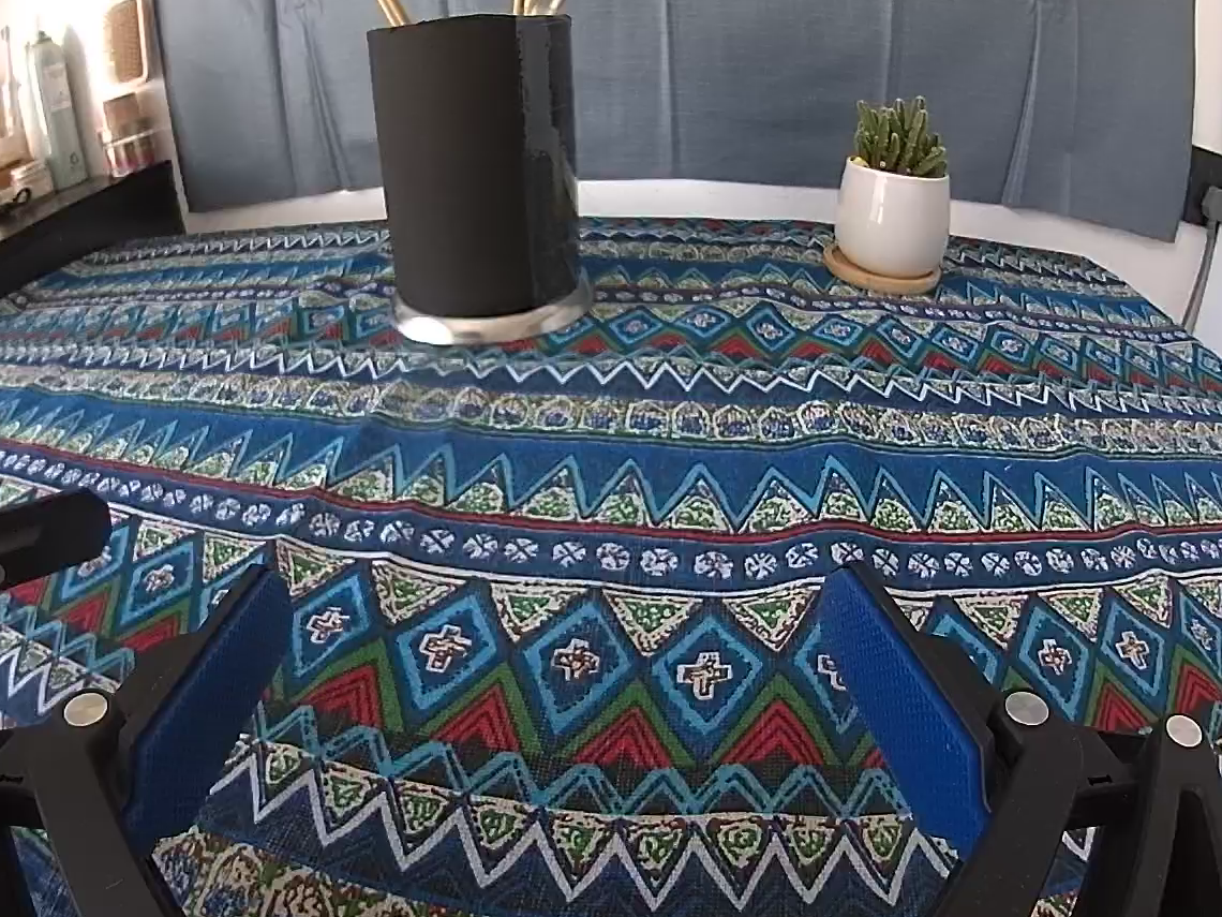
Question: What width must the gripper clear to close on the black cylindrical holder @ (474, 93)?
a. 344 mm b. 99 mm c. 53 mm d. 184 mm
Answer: b

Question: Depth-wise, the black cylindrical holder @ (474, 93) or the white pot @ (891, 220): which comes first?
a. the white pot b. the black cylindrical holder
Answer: b

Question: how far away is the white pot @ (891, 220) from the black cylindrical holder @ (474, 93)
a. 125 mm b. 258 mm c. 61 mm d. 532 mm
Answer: b

